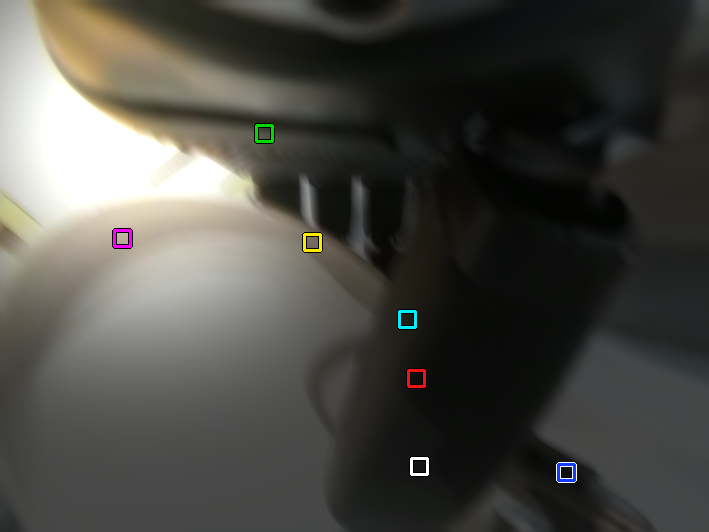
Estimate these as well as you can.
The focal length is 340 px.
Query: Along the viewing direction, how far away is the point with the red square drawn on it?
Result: Estimated at 2.4 inches.
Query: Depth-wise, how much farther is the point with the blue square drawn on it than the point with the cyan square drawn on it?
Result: That's about 2.5 inches.
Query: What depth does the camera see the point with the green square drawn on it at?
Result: Maybe 2.5 inches.
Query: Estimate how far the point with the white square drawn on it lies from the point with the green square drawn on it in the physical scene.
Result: 2.8 inches
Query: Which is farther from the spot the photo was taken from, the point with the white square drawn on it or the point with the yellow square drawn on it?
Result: The point with the yellow square drawn on it.
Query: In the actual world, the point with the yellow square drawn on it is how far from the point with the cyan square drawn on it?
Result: I get 2.5 inches.
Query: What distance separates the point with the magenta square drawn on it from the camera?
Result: Estimated at 4.7 inches.
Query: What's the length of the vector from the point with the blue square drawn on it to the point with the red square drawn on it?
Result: Around 4.2 inches.
